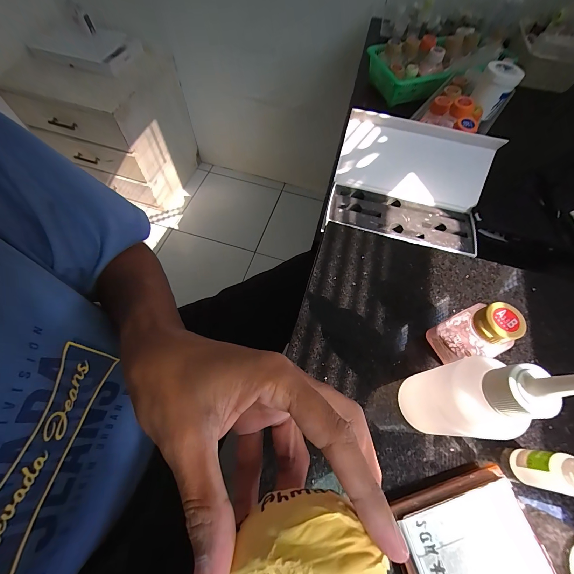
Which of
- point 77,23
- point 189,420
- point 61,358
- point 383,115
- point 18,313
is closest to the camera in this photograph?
point 189,420

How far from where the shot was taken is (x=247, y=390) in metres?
0.134

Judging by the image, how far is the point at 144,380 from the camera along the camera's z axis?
0.140 meters

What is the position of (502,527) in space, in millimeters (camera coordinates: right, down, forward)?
(147, 164, 185)

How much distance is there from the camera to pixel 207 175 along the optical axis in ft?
4.816

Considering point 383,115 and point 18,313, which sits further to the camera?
point 383,115

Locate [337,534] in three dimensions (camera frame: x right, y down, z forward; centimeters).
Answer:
(1.9, 9.4, 10.3)

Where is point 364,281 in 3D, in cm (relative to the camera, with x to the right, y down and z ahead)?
(8.4, -0.6, 29.1)

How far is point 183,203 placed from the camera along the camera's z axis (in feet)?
4.529

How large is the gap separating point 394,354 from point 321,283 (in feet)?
0.325

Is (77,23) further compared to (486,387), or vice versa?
(77,23)

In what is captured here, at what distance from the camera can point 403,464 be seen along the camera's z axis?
0.218 meters

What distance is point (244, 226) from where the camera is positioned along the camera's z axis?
1.313 metres

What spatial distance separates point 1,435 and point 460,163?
56.3 cm

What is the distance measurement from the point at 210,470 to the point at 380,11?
0.970m

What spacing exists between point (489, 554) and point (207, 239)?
4.170 feet

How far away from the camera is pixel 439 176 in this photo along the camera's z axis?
41.3cm

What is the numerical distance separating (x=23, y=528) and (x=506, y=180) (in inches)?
25.43

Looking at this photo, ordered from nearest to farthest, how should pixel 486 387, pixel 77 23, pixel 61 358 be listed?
pixel 486 387, pixel 61 358, pixel 77 23

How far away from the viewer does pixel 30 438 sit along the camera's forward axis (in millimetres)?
195

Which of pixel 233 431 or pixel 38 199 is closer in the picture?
pixel 233 431

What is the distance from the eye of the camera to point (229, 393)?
134 mm

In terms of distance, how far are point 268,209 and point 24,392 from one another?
1.272 metres
